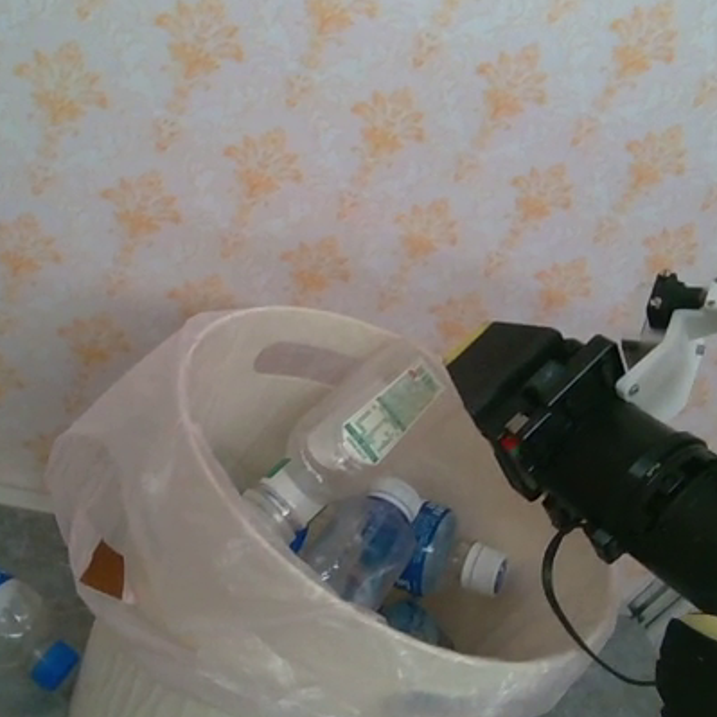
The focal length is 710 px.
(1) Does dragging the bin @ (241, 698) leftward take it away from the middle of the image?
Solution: yes
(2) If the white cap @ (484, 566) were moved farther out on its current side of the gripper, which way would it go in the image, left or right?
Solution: right
